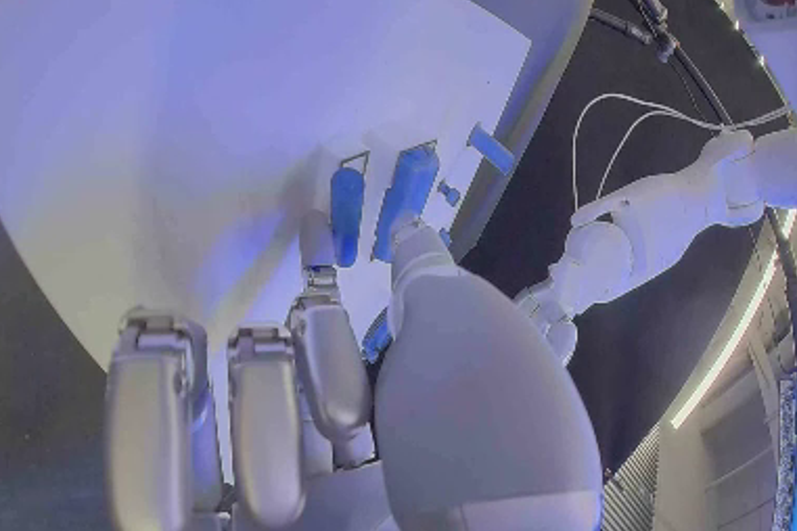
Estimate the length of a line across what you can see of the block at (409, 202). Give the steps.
Real size ≈ 2.3 cm
Edges: (385, 194), (423, 207)
Apparent size = √((423 - 385)² + (207 - 194)²) = 40 px
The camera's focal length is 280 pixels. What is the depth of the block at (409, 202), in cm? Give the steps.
Distance = focal length · real size / apparent size = 280 · 2.3 / 40 = 16.1 cm
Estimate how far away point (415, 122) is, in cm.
15.9
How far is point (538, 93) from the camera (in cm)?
39.9
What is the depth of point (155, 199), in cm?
6.9
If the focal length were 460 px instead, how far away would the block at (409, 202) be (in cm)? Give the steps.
Distance = focal length · real size / apparent size = 460 · 2.3 / 40 = 26.4 cm
